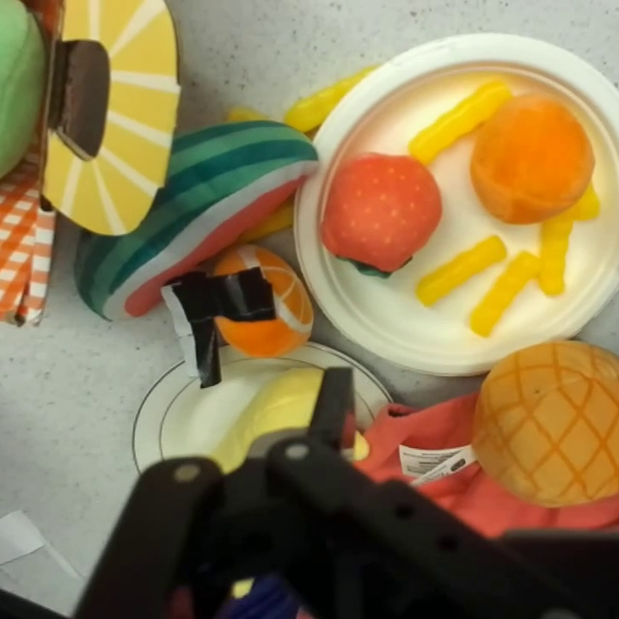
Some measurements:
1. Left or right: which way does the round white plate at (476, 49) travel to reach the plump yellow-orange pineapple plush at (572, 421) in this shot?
right
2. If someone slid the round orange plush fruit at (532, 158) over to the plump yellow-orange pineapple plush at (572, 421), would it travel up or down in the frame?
down
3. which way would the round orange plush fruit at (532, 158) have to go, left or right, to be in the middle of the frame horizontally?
left
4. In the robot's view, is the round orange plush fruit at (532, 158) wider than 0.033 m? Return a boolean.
True
